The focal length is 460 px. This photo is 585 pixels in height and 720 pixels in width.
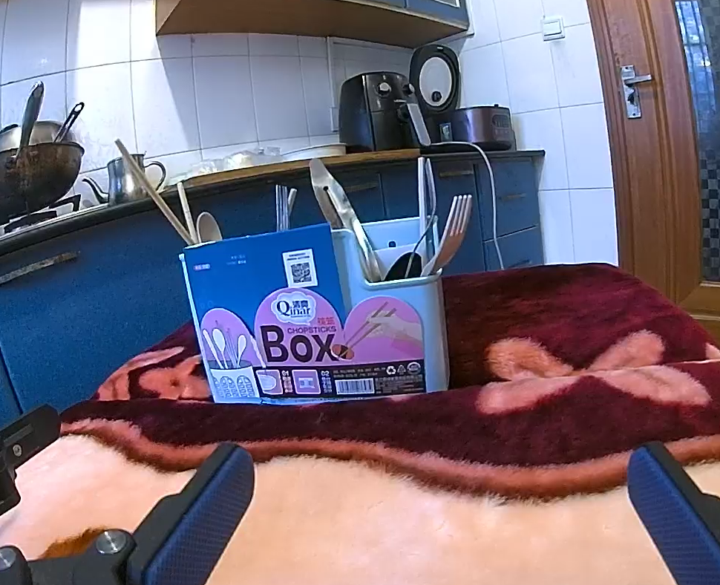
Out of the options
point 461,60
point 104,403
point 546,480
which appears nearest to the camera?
point 546,480

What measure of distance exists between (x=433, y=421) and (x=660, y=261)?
1.370m

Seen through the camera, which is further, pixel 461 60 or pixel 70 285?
pixel 461 60

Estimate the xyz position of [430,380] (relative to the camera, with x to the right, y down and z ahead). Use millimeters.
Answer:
(47, 59, 301)

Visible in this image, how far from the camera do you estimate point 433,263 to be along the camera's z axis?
0.283m

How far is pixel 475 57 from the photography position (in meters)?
1.573

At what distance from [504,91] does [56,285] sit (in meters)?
1.553

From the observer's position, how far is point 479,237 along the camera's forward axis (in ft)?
4.289

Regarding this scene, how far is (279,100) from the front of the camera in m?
1.399

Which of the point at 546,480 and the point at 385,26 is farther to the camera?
the point at 385,26

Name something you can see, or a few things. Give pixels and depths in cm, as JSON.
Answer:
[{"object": "blanket-covered table", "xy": [512, 543], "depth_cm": 14.7}, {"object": "wooden door", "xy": [712, 97], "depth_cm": 97.6}, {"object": "pale blue utensil holder", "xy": [319, 312], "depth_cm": 29.6}]

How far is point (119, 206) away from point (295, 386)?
51.3cm

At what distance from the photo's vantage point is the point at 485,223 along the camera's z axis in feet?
4.327

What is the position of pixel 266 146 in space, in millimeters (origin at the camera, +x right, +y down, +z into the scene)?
(-310, -462, 1387)

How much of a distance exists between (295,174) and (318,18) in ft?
2.515

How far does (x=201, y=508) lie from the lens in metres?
0.083

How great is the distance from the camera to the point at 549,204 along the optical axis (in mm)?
1527

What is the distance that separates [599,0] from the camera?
3.715ft
